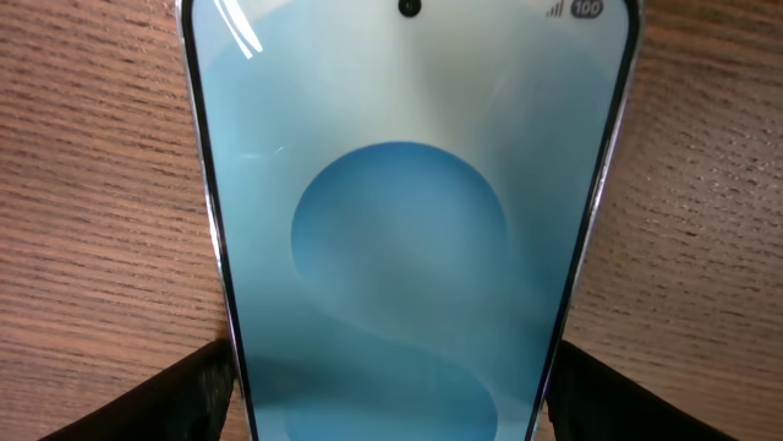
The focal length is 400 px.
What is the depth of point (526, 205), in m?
0.073
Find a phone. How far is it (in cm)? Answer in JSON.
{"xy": [409, 118], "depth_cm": 6.6}
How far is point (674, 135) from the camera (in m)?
0.076
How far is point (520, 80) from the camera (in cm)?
6.4
